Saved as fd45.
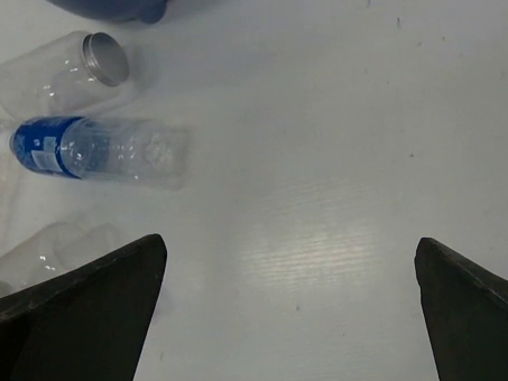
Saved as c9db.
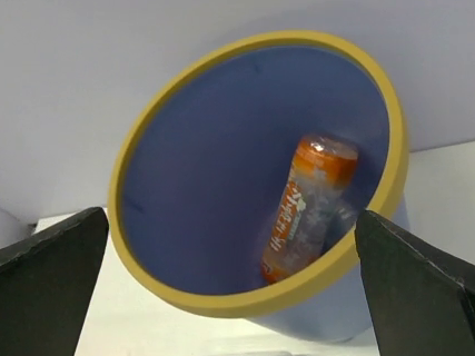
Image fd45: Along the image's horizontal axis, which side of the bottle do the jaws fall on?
Right

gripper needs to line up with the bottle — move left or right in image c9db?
Right

